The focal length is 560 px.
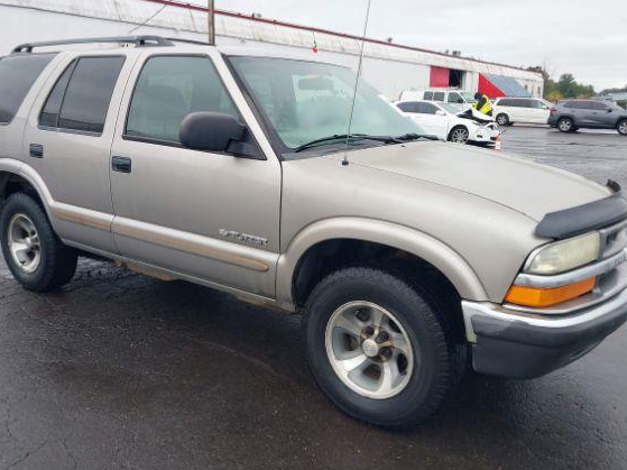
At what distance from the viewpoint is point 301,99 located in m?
3.45

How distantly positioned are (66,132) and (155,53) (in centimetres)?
89

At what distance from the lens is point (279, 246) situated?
2.98 meters

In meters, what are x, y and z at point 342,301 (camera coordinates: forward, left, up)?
(2.78, -0.14, -0.33)

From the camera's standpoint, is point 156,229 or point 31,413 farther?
point 156,229

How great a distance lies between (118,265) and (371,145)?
201cm

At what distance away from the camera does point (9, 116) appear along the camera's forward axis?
4295 mm

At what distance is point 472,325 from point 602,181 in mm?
9845

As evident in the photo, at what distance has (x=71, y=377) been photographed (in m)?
3.22

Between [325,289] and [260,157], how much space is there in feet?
2.57

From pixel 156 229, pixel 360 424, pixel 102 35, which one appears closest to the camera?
pixel 360 424

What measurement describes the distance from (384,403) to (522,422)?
30.0 inches

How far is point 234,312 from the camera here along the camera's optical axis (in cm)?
423

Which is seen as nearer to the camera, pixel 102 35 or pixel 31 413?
pixel 31 413

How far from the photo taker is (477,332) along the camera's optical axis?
2.42 m

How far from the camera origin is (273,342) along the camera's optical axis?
12.3ft

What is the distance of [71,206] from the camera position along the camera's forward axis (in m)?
3.93

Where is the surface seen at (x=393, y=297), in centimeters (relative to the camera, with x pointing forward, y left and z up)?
(260, -37, -29)

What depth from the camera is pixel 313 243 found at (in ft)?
9.23

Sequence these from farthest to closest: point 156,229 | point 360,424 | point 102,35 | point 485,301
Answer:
point 102,35, point 156,229, point 360,424, point 485,301

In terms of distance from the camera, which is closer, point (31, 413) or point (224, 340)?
point (31, 413)

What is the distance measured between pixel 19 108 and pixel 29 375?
213cm

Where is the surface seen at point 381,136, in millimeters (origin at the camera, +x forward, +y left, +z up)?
(3527, -428, 618)
